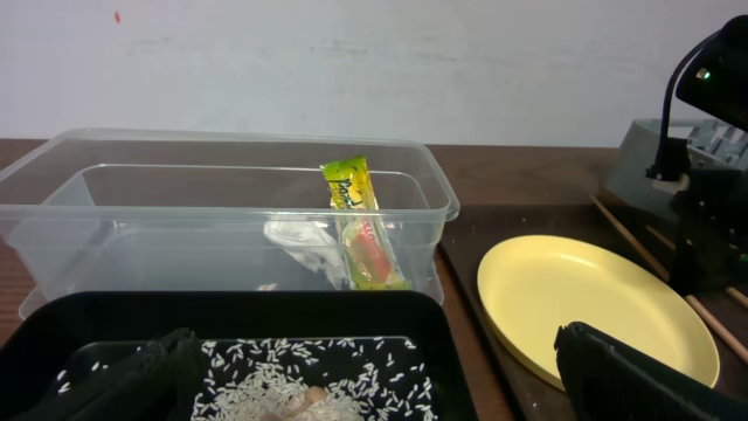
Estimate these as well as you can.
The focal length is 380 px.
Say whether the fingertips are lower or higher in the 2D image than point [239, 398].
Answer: higher
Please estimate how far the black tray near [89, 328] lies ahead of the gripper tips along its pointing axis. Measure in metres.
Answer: ~0.125 metres
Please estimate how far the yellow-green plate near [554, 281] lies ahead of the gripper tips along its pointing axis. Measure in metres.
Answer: ~0.227 metres
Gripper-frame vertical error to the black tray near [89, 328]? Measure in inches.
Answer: 4.5 inches down
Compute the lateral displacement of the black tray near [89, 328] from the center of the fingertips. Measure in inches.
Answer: 7.8 inches left
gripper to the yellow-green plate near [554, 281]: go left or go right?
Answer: right
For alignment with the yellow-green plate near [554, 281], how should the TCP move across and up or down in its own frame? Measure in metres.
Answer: 0.171 metres right / 0.149 metres down
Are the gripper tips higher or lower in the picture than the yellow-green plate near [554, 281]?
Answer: lower
